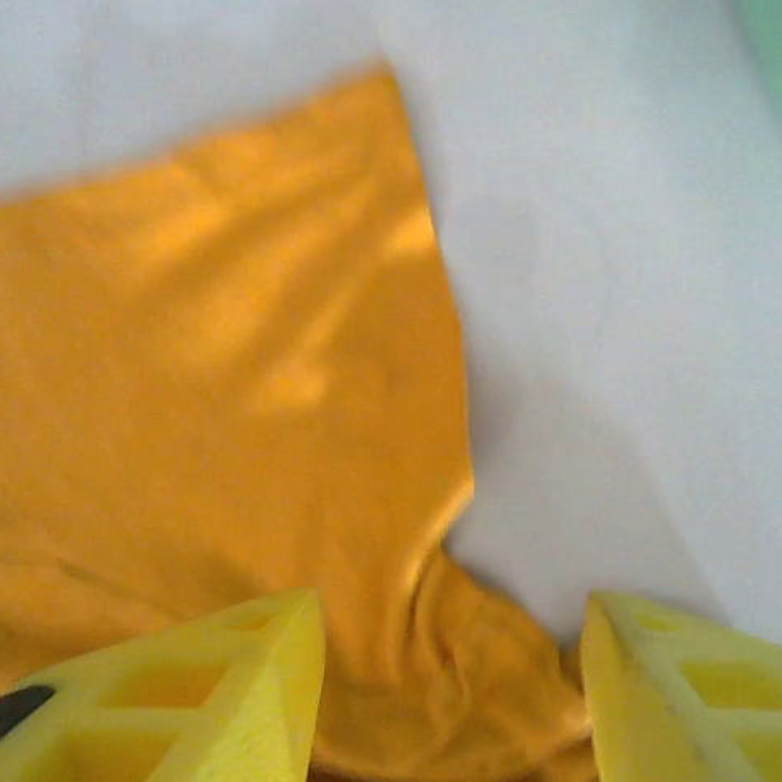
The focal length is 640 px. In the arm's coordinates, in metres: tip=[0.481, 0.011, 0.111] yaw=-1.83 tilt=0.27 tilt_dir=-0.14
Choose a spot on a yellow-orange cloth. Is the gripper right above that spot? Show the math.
Yellow-orange cloth: at (196, 403)
Going straight down, the gripper lands at: (463, 450)
Error right in the picture ≈ -0.076 m
Error up in the picture ≈ 0.011 m
Picture right, in the arm's axes = (cos(yaw), sin(yaw)) = (cos(-1.83), sin(-1.83)) = (-0.256, -0.967)
Picture up, in the arm's axes = (-sin(yaw), cos(yaw)) = (0.967, -0.256)
Move = error right * picture right + error up * picture up = -0.076 * (-0.256, -0.967) + 0.011 * (0.967, -0.256) = (0.030, 0.071) m
Goal = tip + move = (0.481, 0.011) + (0.030, 0.071) = (0.511, 0.082) m
Distance to move = sqrt(0.030^2 + 0.071^2) = 0.077 m
Lined up (within 0.02 m)? 0.077 >= 0.02, so no
